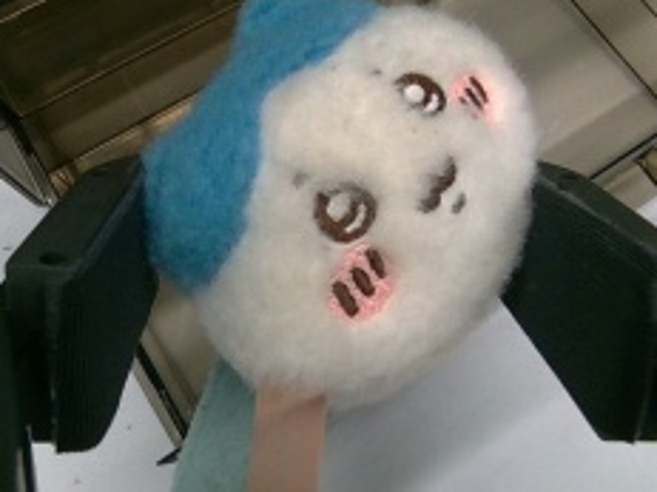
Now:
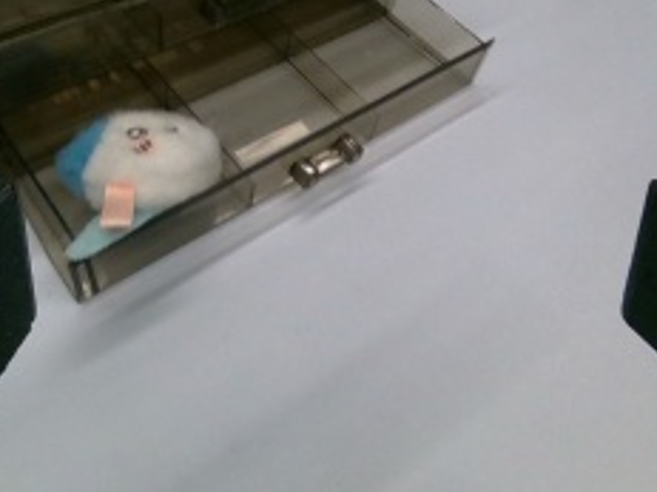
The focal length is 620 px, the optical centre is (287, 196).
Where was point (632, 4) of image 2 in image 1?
out of view
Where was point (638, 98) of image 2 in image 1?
out of view
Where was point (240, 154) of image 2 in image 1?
hidden
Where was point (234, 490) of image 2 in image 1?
out of view
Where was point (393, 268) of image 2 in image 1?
out of view
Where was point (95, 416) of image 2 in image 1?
out of view
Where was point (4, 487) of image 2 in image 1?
out of view
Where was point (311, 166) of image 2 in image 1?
hidden
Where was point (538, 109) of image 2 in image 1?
out of view
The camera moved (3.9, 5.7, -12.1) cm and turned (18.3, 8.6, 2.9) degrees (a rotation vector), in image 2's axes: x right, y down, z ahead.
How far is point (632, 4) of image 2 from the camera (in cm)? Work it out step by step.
Same point in image 1: out of view, so can't triangulate
Depth ~ 40.0 cm
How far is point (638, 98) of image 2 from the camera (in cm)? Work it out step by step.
Same point in image 1: out of view, so can't triangulate
Depth ~ 34.1 cm
